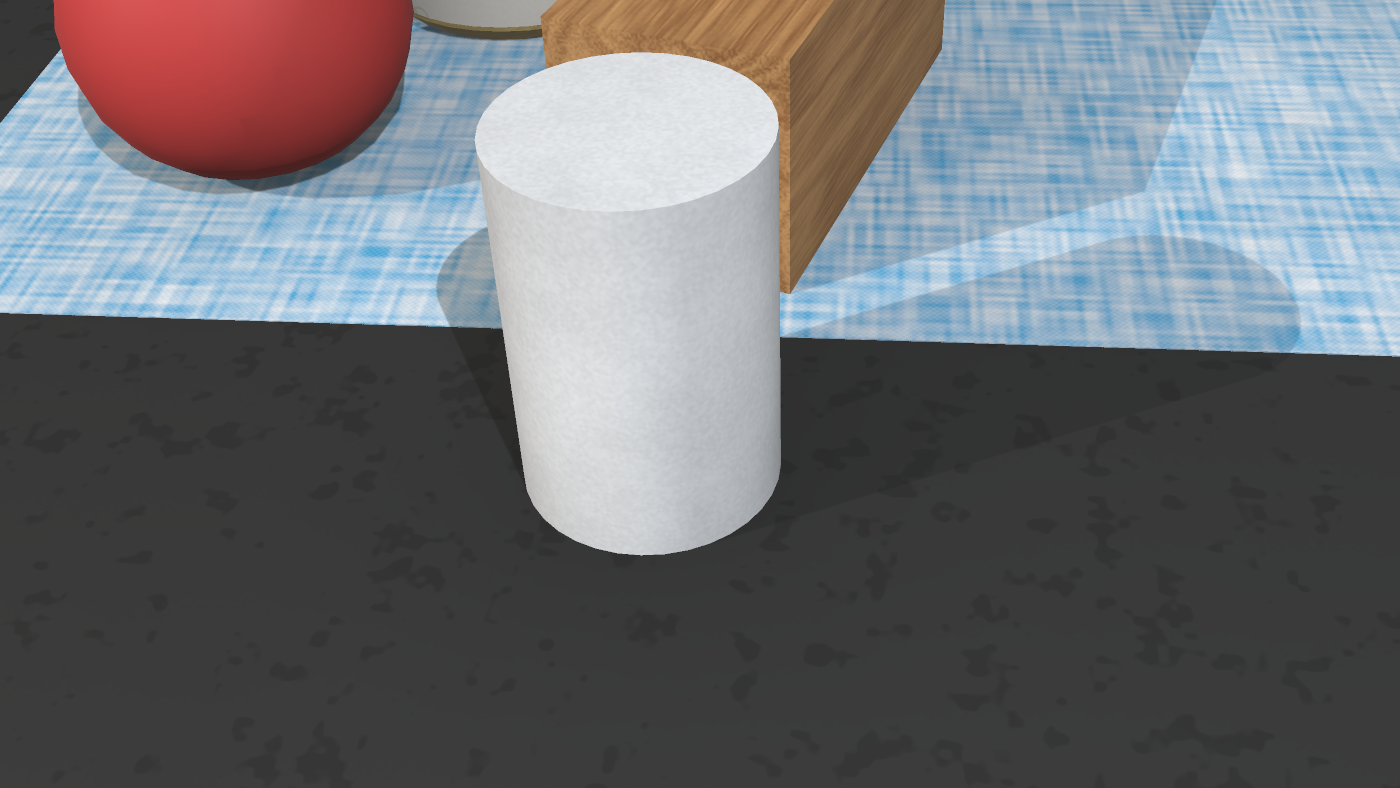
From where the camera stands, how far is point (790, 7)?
0.838ft

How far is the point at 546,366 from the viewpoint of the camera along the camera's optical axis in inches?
8.25

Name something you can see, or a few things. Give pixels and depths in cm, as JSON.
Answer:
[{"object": "cylinder", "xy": [639, 294], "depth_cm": 19.7}]

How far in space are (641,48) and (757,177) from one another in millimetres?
64

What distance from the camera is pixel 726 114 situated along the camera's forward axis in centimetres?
20.5

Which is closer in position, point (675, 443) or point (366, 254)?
point (675, 443)

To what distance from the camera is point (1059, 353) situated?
0.257 m

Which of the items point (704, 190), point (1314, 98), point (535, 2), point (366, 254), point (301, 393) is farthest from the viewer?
point (535, 2)

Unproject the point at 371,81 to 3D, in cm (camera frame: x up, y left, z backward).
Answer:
(5.6, 5.8, -28.6)

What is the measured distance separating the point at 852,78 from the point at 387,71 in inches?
3.29

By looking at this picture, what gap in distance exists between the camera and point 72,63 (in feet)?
0.918

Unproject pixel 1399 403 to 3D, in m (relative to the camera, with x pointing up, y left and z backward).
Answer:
(-0.001, -0.107, -0.245)

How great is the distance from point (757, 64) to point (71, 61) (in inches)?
4.84

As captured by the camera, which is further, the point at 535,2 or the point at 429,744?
the point at 535,2

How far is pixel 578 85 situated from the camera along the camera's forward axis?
8.35 inches

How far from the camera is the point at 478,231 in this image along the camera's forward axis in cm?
28.9

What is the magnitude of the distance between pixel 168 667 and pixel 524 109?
88 mm

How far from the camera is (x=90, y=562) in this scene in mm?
230
